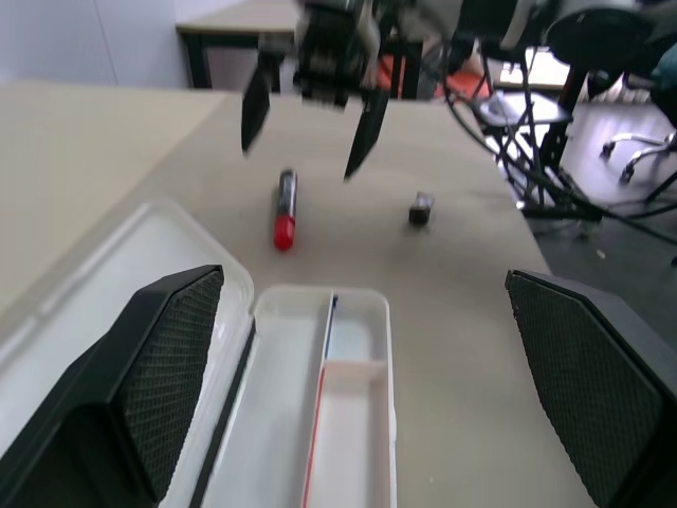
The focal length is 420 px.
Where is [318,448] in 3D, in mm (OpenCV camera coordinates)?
(-10, 99, 213)

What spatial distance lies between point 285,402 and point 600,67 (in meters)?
0.336

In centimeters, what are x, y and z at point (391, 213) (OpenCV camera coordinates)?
(5.1, -4.1, 39.7)

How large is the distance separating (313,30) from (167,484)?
11.13 inches

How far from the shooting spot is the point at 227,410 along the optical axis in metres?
0.225

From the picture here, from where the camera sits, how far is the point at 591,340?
0.070 metres

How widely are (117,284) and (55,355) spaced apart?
0.047 metres

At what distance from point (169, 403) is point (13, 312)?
0.964ft

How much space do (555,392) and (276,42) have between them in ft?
0.969

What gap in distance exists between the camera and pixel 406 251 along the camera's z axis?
35.1 centimetres

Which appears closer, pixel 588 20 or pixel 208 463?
pixel 208 463

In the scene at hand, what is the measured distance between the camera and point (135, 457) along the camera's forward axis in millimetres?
62

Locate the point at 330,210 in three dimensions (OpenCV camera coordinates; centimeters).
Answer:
(-0.8, -4.4, 39.8)

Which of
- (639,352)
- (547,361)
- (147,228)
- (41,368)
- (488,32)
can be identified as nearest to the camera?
(639,352)

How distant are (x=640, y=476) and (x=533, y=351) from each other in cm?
3.2

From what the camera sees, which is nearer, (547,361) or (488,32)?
(547,361)

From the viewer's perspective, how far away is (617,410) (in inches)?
2.52

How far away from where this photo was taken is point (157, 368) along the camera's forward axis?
0.217 feet

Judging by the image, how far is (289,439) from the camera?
0.217 metres

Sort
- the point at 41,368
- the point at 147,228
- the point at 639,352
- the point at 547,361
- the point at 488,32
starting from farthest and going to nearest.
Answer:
1. the point at 488,32
2. the point at 147,228
3. the point at 41,368
4. the point at 547,361
5. the point at 639,352

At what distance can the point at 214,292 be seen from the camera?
9.8 centimetres

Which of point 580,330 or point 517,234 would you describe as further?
point 517,234

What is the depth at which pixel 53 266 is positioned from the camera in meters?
0.329
